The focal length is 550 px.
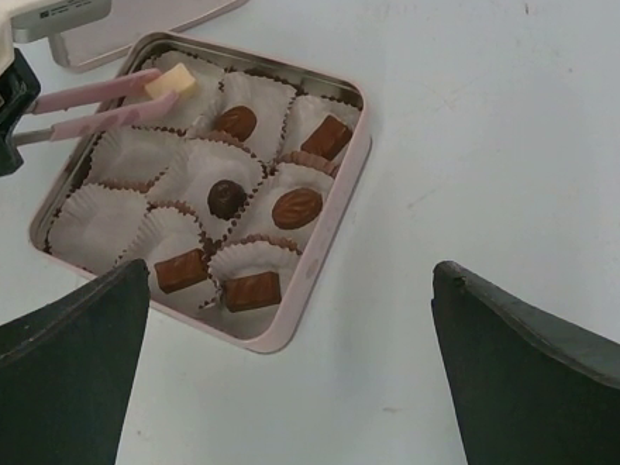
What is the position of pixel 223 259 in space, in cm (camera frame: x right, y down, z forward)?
(-5.6, 1.8, 35.5)

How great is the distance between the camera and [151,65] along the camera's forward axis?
40.7 cm

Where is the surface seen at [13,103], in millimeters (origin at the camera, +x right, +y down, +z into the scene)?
(-127, -55, 229)

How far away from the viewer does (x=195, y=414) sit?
0.355m

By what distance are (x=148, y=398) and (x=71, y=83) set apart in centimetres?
27.1

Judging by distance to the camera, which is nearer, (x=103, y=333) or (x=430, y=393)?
(x=103, y=333)

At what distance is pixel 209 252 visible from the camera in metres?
0.356

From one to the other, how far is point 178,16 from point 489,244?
316 mm

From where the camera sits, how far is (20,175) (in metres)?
0.432

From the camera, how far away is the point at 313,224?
37.0 cm

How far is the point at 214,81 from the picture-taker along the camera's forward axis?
0.406 meters

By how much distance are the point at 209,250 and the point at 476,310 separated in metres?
0.261

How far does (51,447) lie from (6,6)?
0.158 metres

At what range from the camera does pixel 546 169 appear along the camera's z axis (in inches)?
14.69

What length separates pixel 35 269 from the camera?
0.404 metres

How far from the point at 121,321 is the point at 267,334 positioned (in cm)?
19.5

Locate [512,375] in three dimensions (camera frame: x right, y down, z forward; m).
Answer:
(0.035, 0.025, 0.098)

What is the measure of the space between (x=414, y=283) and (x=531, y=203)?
9.5 centimetres

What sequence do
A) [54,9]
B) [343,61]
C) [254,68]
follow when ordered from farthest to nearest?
[343,61] > [254,68] > [54,9]

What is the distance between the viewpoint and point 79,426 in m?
0.103

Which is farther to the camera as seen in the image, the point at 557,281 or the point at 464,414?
the point at 557,281

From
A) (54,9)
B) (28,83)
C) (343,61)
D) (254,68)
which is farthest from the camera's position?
(343,61)

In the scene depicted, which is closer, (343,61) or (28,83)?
(28,83)
